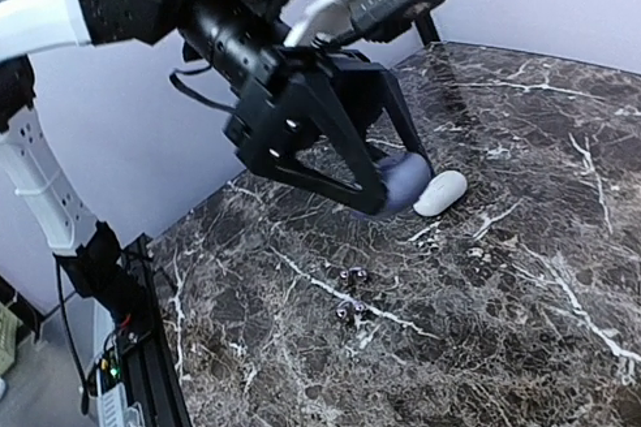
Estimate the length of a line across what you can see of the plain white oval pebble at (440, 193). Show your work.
Real size ≈ 6.4 cm
Opposite edges: (420, 214), (461, 173)
Apparent size = √((461 − 420)² + (214 − 173)²) = 58 px
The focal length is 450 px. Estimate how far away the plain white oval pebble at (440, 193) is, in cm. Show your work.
Distance = focal length × real size ÷ apparent size = 450 × 6.4 ÷ 58 = 49.7 cm
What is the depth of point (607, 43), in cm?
53.4
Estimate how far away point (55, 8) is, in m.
0.265
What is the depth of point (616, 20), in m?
0.494
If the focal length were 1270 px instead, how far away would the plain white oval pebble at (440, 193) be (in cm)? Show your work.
Distance = focal length × real size ÷ apparent size = 1270 × 6.4 ÷ 58 = 140.1 cm
